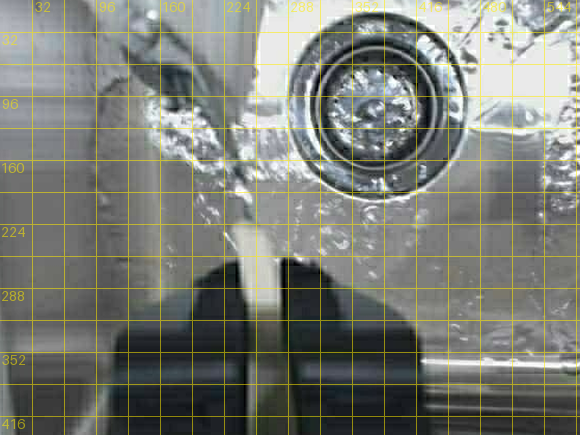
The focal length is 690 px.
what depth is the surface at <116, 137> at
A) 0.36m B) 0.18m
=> A
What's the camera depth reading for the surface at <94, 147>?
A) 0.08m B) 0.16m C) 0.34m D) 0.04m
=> C
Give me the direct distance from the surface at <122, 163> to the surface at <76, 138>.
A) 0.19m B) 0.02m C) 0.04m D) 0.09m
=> C
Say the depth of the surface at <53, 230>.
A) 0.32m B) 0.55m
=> A
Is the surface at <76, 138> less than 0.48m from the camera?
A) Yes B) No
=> A
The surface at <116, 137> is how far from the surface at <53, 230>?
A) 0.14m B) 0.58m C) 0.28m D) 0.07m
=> D
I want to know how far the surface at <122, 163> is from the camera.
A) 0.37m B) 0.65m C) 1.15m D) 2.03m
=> A
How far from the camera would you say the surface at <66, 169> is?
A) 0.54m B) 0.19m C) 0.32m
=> C
